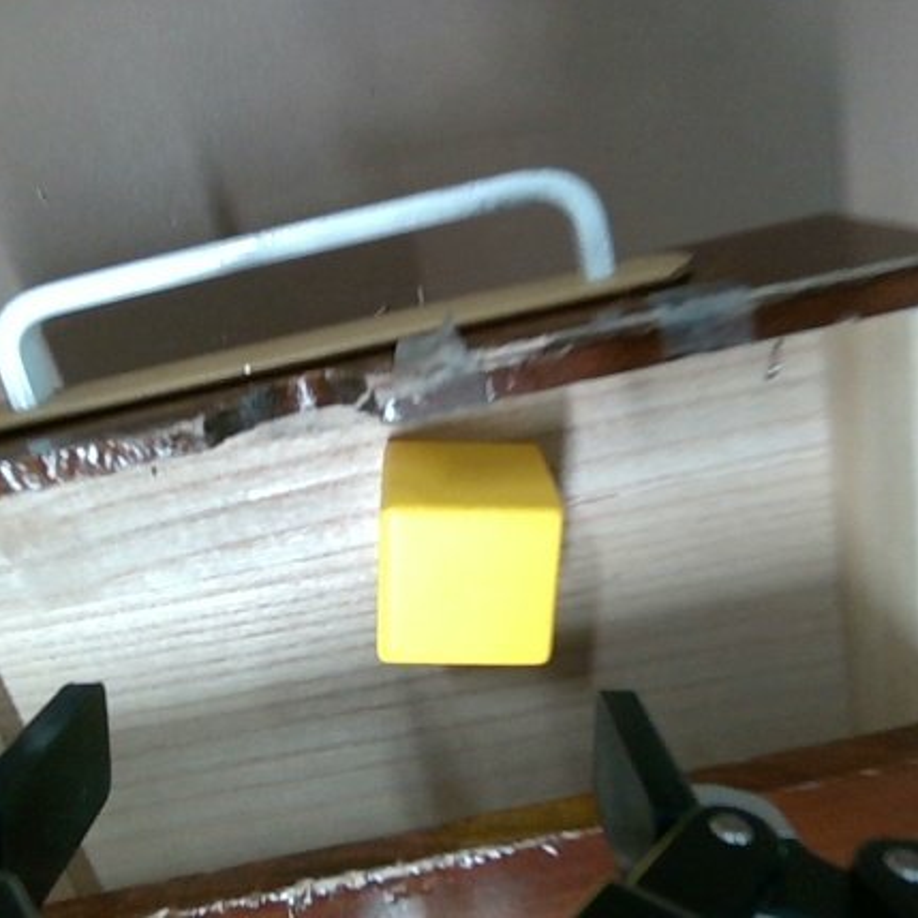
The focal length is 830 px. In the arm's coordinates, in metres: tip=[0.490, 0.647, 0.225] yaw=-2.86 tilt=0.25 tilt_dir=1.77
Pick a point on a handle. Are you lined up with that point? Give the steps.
Handle: pixel (31, 377)
Where the gripper would land: (375, 553)
Gap right in the image ≈ -0.095 m
Gap up in the image ≈ 0.041 m
Image right, in the arm's axes = (cos(yaw), sin(yaw)) = (cos(-2.86), sin(-2.86)) = (-0.961, -0.278)
Image up, in the arm's axes = (-sin(yaw), cos(yaw)) = (0.278, -0.961)
Move = gap right · image right + gap up · image up = -0.095 · (-0.961, -0.278) + 0.041 · (0.278, -0.961) = (0.103, -0.013) m
Target = tip + move = (0.490, 0.647) + (0.103, -0.013) = (0.593, 0.634) m
Distance to move = √(0.103² + (-0.013)²) = 0.104 m
Lined up (within 0.02 m)? 0.104 ≥ 0.02, so no
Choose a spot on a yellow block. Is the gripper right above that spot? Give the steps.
Yellow block: pixel (467, 510)
Where the gripper would land: (375, 553)
Gap right in the image ≈ 0.024 m
Gap up in the image ≈ 0.013 m
Image right, in the arm's axes = (cos(yaw), sin(yaw)) = (cos(-2.86), sin(-2.86)) = (-0.961, -0.278)
Image up, in the arm's axes = (-sin(yaw), cos(yaw)) = (0.278, -0.961)
Move = gap right · image right + gap up · image up = 0.024 · (-0.961, -0.278) + 0.013 · (0.278, -0.961) = (-0.019, -0.019) m
Target = tip + move = (0.490, 0.647) + (-0.019, -0.019) = (0.471, 0.628) m
Distance to move = √((-0.019)² + (-0.019)²) = 0.027 m
Lined up (within 0.02 m)? 0.027 ≥ 0.02, so no
